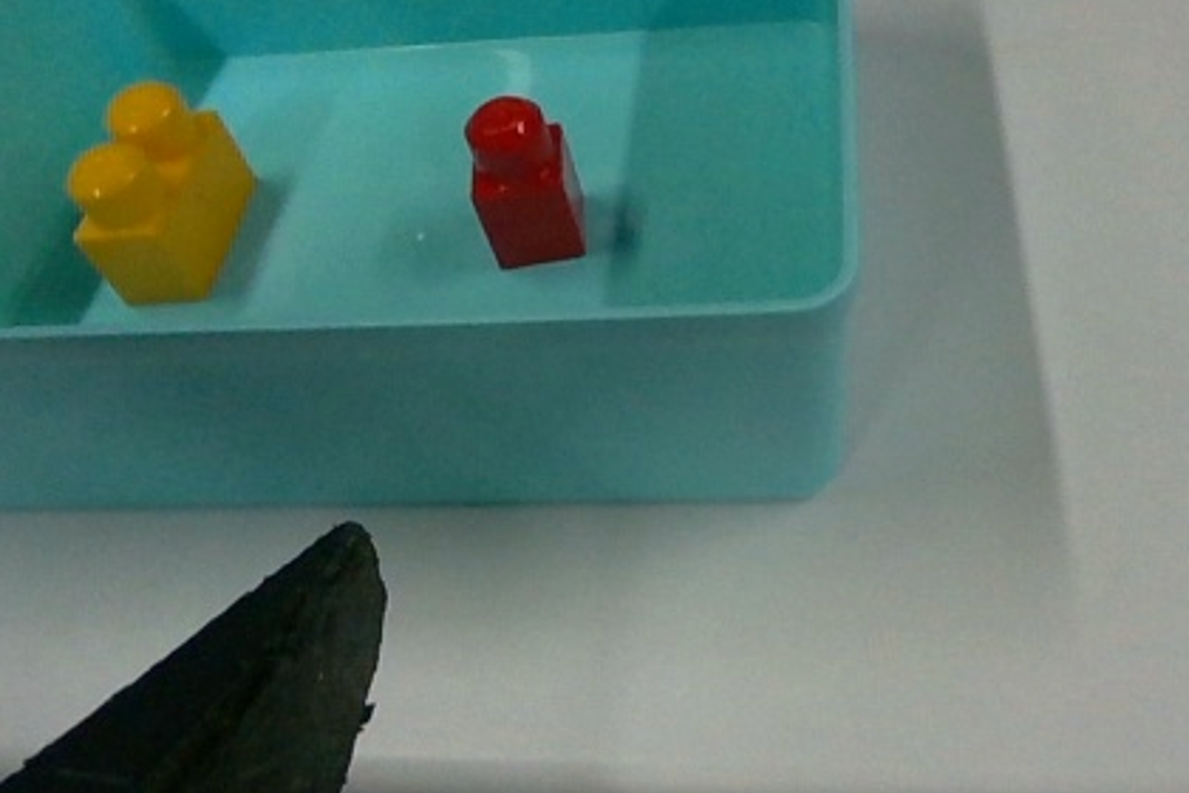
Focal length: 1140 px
the red block near (525, 177) actual length (centimeters) = 6
the red block near (525, 177) grip opening (centimeters) = 3
the red block near (525, 177) range from camera (centimeters) = 36
